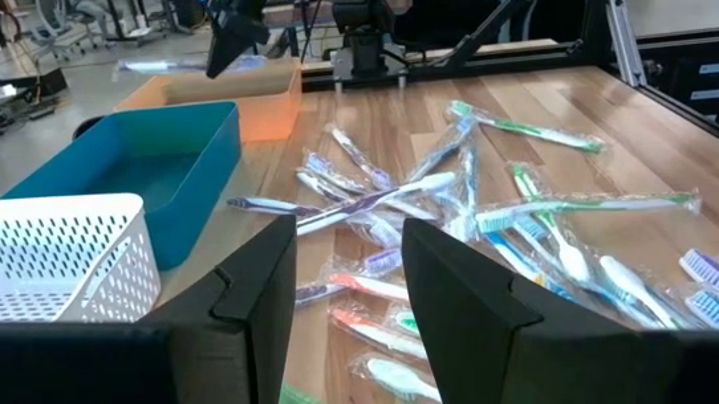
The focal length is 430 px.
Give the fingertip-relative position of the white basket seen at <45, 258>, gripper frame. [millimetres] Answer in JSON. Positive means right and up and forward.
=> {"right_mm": -243, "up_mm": -145, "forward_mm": 225}
